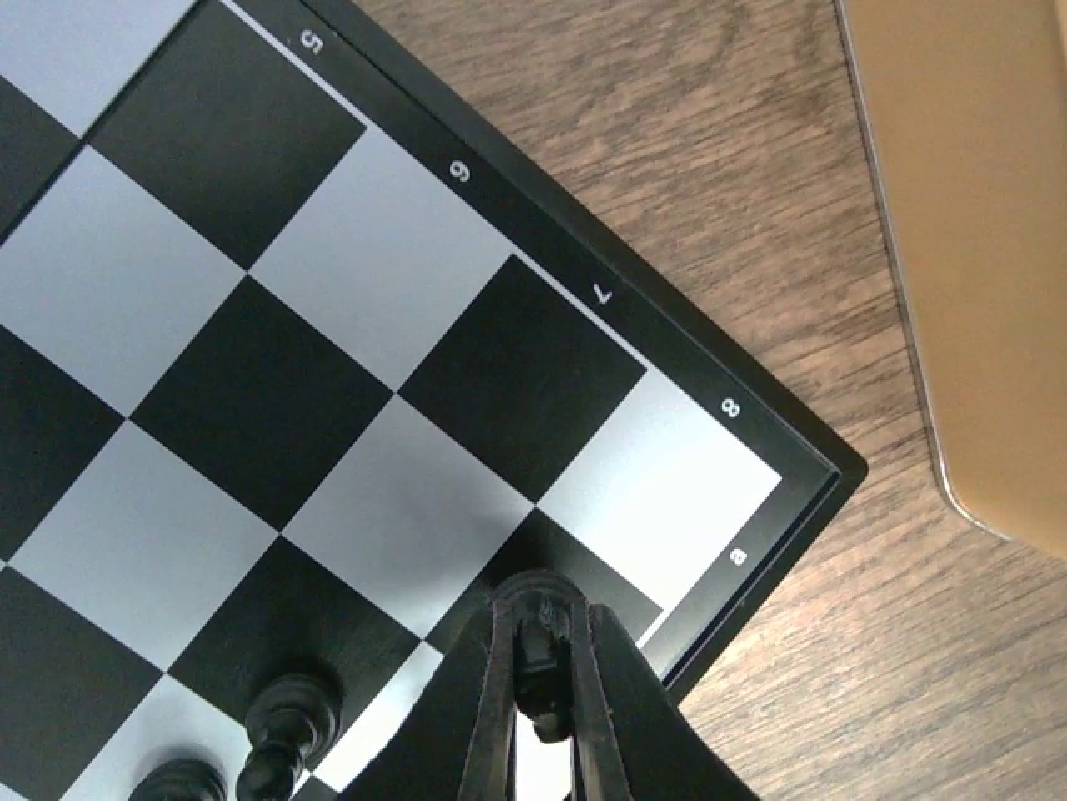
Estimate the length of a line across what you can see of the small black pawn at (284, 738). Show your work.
True size ~ 1.5 cm
Endpoints: (247, 734), (333, 745)
Apparent size = sqrt((333 - 247)**2 + (745 - 734)**2) = 87 px
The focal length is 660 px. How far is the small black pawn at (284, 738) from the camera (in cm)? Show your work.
Distance = focal length * true size / apparent size = 660 * 1.5 / 87 = 11.4 cm
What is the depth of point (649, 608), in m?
0.12
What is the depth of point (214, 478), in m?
0.11
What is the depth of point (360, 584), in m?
0.12
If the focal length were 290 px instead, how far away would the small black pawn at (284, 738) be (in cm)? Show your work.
Distance = focal length * true size / apparent size = 290 * 1.5 / 87 = 5.0 cm
